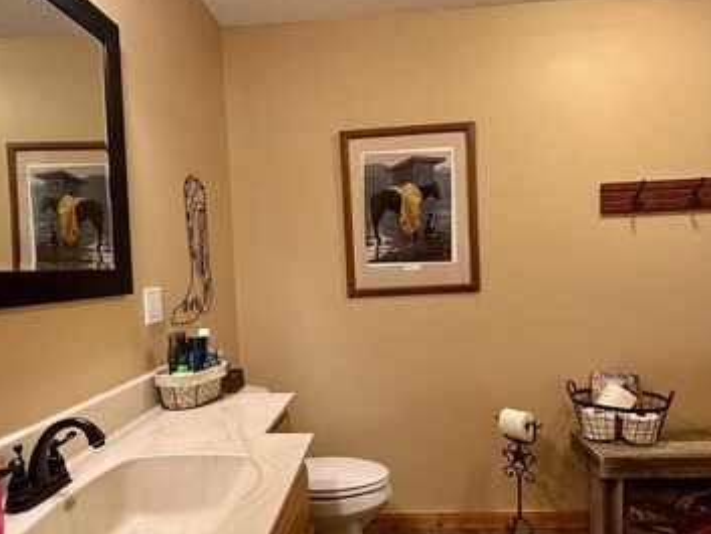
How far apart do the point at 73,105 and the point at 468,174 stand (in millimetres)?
1641

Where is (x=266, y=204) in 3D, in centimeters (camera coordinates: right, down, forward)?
(-44, -29, 245)

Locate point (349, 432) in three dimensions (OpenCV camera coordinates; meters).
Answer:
(-0.03, 0.83, 2.38)

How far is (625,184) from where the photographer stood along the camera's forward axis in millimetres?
2319

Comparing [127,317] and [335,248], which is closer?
[127,317]

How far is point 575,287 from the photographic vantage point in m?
2.34

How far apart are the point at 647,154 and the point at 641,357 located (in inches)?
36.8

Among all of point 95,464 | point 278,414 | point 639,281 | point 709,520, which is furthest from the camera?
point 639,281

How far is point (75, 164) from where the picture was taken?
49.4 inches

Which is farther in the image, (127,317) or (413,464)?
(413,464)

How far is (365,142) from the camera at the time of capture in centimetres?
240

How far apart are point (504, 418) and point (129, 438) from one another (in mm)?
1520

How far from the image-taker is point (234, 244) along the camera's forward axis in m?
2.45

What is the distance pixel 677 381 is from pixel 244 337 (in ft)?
6.81

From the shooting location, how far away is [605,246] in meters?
2.33

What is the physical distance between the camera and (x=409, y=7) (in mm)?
2373

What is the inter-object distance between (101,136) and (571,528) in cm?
252

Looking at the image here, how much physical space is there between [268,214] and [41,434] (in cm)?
158

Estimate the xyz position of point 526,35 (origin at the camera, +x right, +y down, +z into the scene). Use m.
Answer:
(0.77, -1.03, 2.38)

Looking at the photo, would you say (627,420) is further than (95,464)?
Yes

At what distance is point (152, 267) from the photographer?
64.3 inches

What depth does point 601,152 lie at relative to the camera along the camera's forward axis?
2341mm

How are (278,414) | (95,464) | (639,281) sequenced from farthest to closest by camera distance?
(639,281), (278,414), (95,464)
